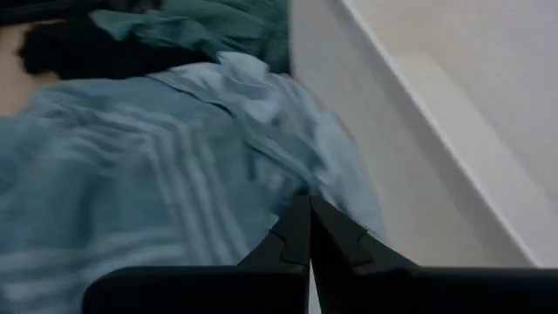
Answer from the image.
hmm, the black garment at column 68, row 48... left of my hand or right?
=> left
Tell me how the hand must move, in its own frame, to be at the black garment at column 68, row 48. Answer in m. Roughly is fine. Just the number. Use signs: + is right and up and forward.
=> -0.30, 0.06, 0.31
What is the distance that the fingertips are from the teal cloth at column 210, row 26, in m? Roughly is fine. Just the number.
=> 0.36
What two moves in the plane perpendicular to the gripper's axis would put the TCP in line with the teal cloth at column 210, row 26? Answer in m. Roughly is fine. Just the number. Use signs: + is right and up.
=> -0.11, 0.09
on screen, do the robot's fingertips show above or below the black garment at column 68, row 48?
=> Below.
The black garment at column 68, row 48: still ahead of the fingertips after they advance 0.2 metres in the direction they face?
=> Yes.
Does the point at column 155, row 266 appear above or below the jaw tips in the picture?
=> Below.
